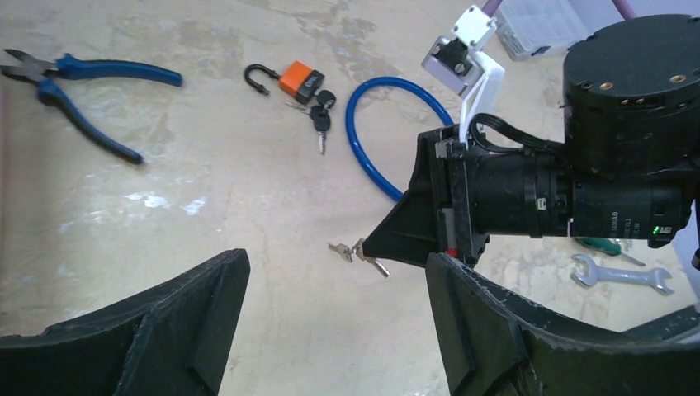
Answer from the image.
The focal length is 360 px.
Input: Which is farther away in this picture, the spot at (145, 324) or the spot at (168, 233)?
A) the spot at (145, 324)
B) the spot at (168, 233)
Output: B
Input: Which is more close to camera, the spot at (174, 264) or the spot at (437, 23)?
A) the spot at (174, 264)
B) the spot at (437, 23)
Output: A
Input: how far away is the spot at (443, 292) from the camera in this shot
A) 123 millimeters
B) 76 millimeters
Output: A
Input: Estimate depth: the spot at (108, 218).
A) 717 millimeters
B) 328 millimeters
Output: B
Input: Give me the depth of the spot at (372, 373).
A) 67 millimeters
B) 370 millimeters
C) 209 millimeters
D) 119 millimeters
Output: B
